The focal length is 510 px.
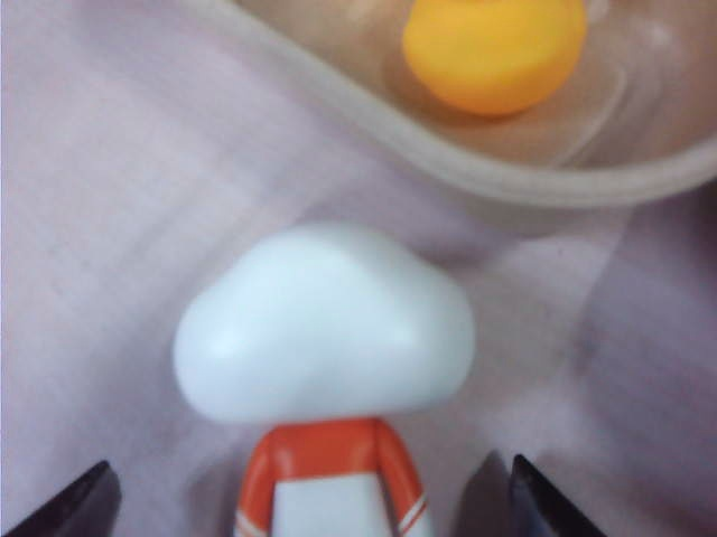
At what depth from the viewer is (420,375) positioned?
88 mm

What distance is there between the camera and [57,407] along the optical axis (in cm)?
12.5

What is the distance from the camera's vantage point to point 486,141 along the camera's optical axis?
13.4 cm

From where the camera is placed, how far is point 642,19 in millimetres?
137

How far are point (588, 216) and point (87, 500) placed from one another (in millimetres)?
118

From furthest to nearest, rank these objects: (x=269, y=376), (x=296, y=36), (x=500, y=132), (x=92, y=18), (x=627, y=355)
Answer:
(x=92, y=18)
(x=296, y=36)
(x=500, y=132)
(x=627, y=355)
(x=269, y=376)

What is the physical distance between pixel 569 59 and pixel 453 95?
2.8 centimetres

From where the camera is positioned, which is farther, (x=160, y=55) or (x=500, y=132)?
(x=160, y=55)

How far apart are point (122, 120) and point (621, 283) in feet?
0.49

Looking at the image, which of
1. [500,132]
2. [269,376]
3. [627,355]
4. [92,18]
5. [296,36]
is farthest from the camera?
[92,18]

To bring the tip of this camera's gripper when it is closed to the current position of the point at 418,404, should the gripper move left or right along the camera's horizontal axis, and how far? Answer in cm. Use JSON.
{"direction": "right", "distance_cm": 1.9}

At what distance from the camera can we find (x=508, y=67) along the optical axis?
4.68 inches

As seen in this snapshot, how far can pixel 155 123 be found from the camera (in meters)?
0.16

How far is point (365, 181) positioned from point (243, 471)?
0.255 ft

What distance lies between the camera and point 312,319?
0.09 metres

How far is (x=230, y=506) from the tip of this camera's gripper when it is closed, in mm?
29

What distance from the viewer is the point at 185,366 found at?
3.83 inches

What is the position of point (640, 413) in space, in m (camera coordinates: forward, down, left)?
(0.106, 0.030, -0.057)

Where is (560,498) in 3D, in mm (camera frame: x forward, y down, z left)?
(84, 38, -32)

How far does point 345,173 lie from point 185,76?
0.219 feet

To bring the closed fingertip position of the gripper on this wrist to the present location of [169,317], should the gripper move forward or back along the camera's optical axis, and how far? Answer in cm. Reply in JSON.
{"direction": "forward", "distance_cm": 3.5}

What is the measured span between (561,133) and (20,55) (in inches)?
7.19

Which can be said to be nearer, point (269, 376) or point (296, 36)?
point (269, 376)

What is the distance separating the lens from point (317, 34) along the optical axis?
0.16 m

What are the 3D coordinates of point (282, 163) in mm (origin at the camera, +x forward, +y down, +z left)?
(144, -29, 23)

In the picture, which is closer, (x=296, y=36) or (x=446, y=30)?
(x=446, y=30)

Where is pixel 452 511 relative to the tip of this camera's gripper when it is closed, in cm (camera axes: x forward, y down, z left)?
(0.8, 1.3, -2.7)
